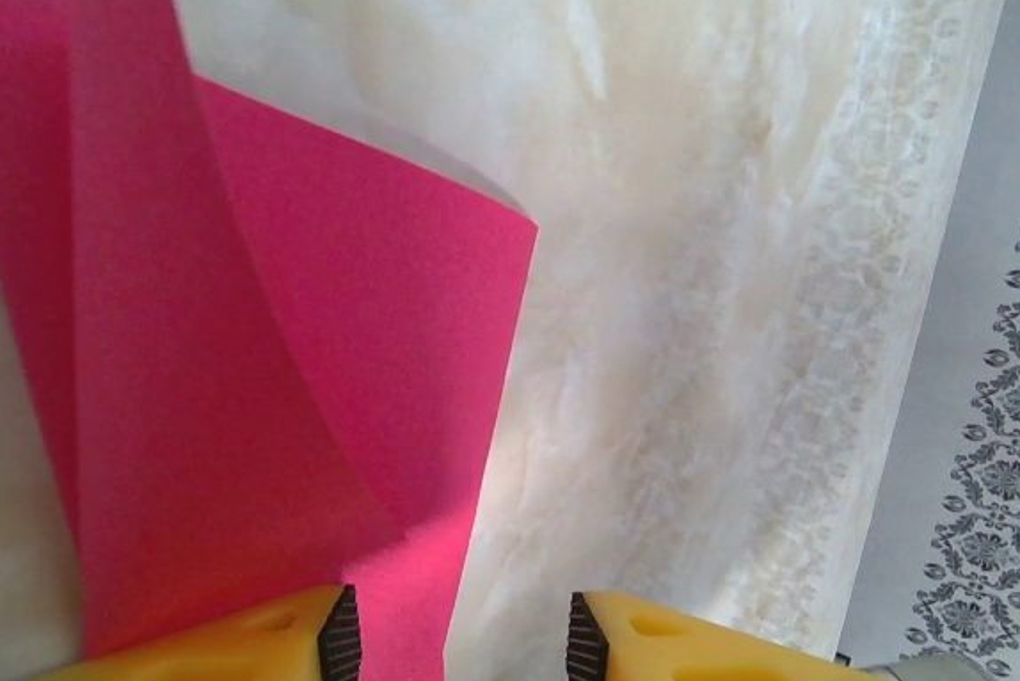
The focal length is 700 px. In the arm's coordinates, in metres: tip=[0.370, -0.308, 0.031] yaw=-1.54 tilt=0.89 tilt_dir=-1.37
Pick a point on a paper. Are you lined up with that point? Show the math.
Paper: pixel (269, 308)
Spot straight below the gripper: (390, 582)
Gap right in the picture: about -0.018 m
Gap up in the picture: about 0.044 m
Picture right, in the arm's axes = (cos(yaw), sin(yaw)) = (cos(-1.54), sin(-1.54)) = (0.031, -1.000)
Picture up, in the arm's axes = (-sin(yaw), cos(yaw)) = (1.000, 0.031)
Move = gap right * picture right + gap up * picture up = -0.018 * (0.031, -1.000) + 0.044 * (1.000, 0.031) = (0.043, 0.019) m
Goal = tip + move = (0.370, -0.308) + (0.043, 0.019) = (0.413, -0.289) m
Length of the move = sqrt(0.043^2 + 0.019^2) = 0.047 m
Lined up (within 0.02 m)? 0.047 >= 0.02, so no
